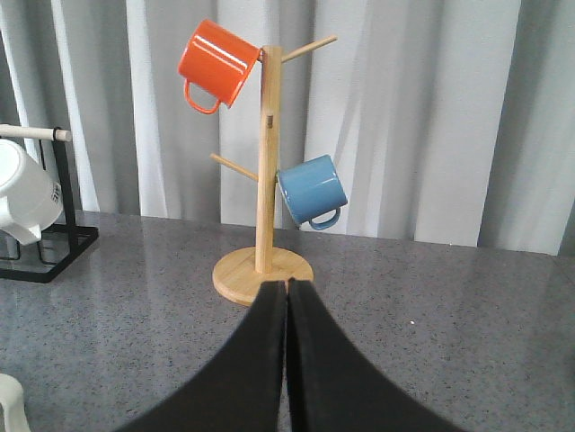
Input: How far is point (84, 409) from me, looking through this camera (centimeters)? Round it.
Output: 38 centimeters
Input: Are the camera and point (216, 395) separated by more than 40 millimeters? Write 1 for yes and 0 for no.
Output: 1
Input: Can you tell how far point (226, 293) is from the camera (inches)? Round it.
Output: 21 inches
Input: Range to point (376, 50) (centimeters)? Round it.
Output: 59 centimeters
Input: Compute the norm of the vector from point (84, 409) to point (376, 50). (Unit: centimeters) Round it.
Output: 52 centimeters
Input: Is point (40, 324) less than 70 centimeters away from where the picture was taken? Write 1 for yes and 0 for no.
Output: 1
